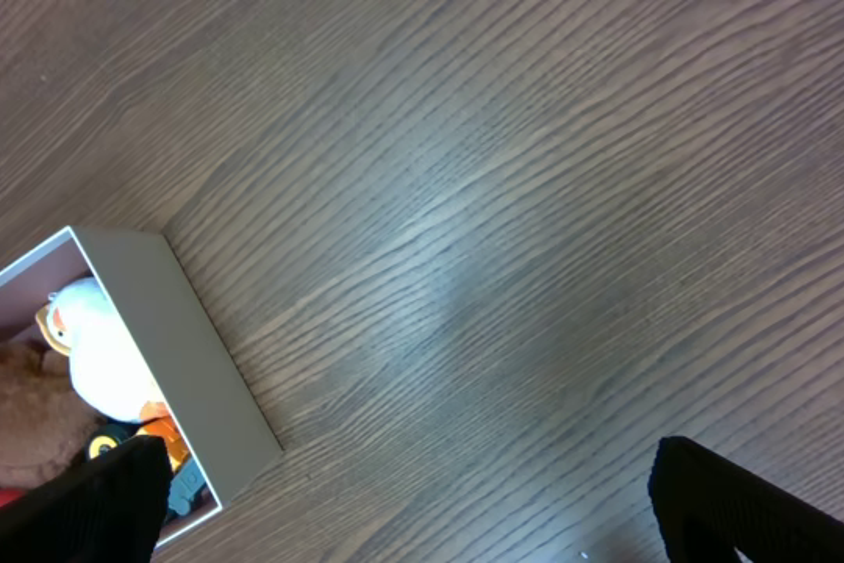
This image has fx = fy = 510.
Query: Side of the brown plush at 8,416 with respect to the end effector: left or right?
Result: The brown plush at 8,416? left.
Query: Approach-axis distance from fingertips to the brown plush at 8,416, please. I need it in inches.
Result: 7.3 in or so.
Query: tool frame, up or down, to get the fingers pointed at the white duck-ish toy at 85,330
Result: Go down.
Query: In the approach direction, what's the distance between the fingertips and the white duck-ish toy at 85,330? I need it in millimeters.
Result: Close to 208 mm.
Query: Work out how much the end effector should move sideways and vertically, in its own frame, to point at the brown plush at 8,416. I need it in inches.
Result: Go 10.1 in left and 5.7 in down.
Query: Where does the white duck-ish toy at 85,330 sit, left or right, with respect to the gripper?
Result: Pretty sure it's left.
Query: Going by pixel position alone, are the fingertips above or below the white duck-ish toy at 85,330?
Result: In the shot, the fingertips are below the white duck-ish toy at 85,330.
